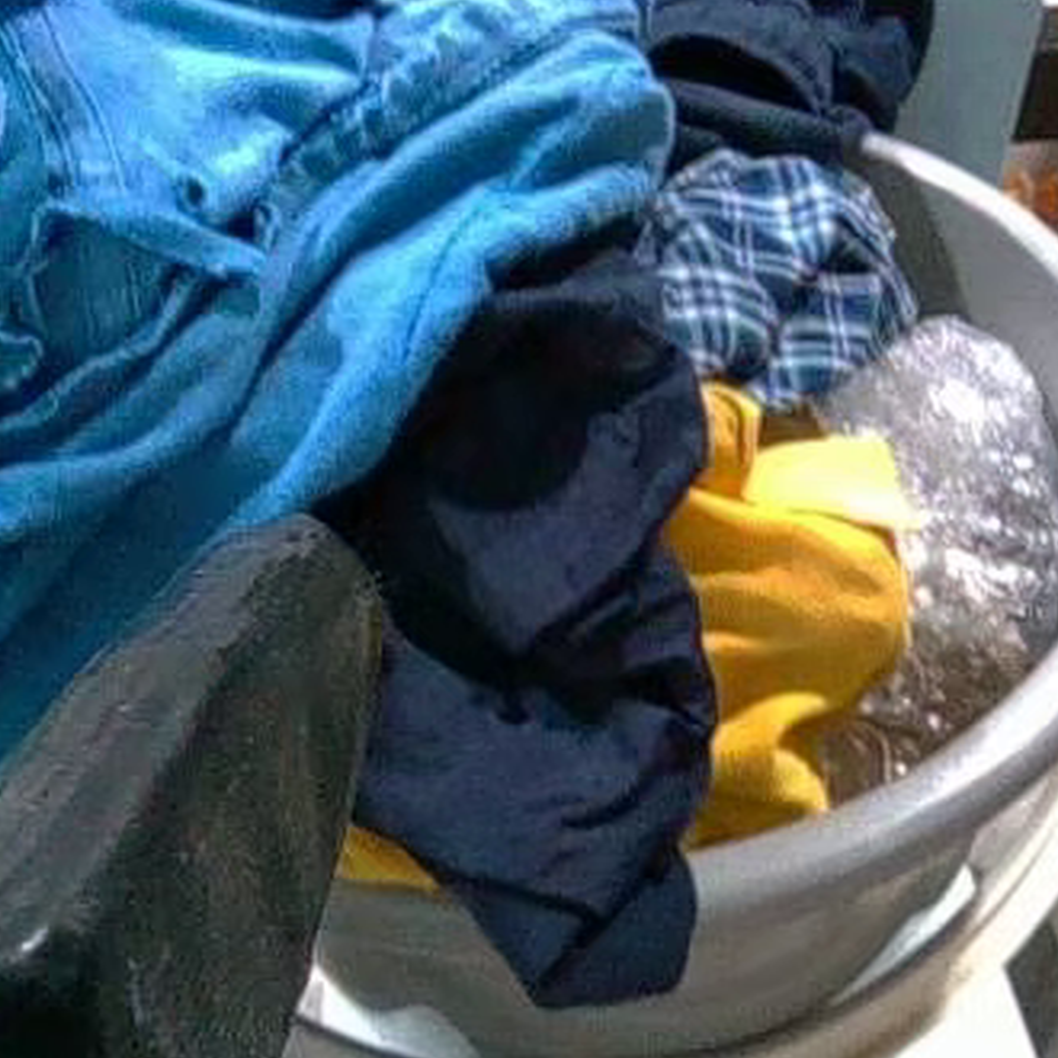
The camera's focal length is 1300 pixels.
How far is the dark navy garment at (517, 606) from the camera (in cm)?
24.3
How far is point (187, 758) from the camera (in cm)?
6.9
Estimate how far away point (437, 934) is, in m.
0.263
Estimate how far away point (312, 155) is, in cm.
26.3
